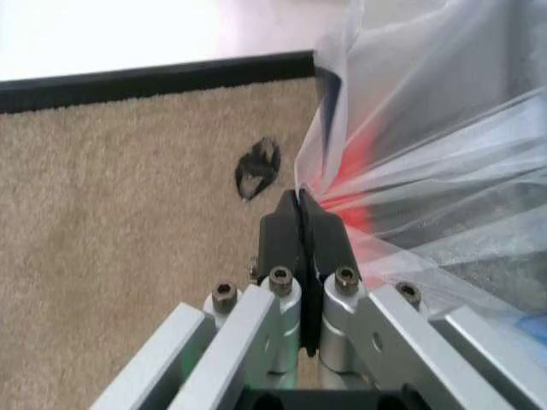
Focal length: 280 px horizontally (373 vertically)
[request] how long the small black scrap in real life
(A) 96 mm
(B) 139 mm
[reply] A
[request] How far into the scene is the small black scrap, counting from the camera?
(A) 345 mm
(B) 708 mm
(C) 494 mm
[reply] C
